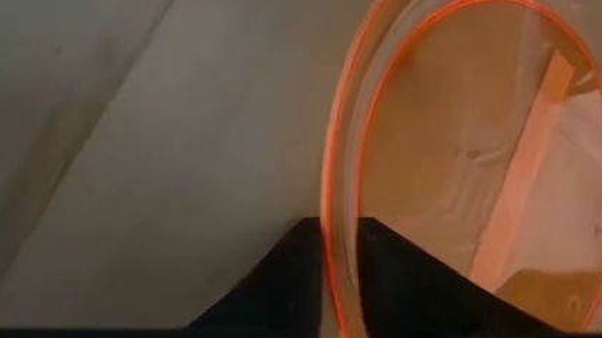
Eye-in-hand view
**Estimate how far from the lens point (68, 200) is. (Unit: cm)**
8.6 cm

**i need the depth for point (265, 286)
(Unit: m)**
0.070 m

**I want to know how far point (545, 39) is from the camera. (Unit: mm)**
158 mm

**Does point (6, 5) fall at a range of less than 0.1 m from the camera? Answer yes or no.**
yes

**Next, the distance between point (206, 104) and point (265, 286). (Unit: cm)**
4.5 cm

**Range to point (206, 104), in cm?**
9.8 cm

